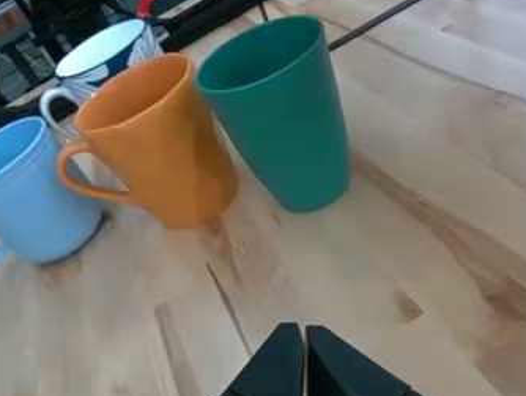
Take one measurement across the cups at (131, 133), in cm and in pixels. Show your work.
Actual size: about 11.4 cm
Edge pixels: (110, 79), (169, 227)
Apparent size = sqrt((169 - 110)^2 + (227 - 79)^2) = 159 px
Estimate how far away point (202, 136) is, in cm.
34.3
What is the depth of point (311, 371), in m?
0.09
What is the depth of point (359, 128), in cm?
38.4
